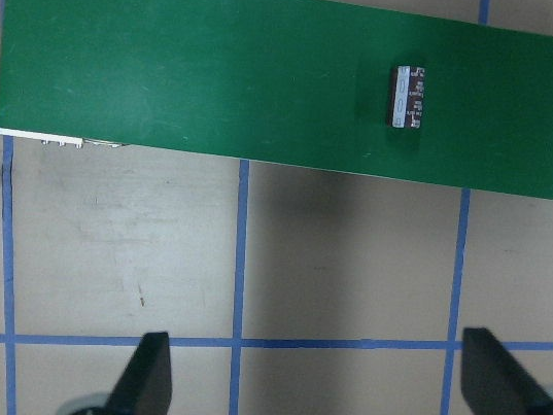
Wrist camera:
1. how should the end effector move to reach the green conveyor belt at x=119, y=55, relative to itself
Left 14.8 centimetres, up 13.0 centimetres and forward 27.0 centimetres
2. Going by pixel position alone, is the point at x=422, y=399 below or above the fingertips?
Below
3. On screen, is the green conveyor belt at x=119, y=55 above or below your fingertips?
Above
